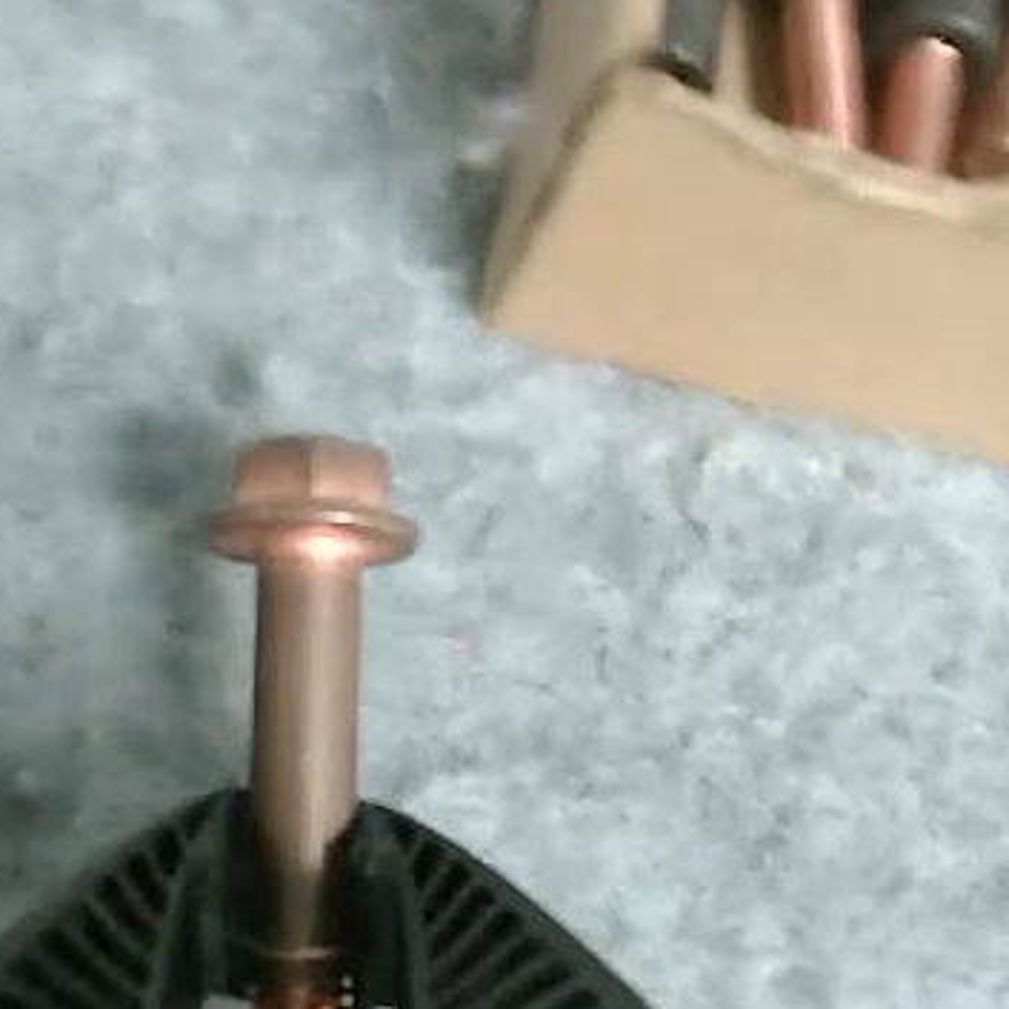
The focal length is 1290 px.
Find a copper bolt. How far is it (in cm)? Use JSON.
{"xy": [818, 24], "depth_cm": 17.6}
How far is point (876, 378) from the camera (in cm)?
15.5
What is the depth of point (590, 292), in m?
0.150
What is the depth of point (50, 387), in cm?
14.8
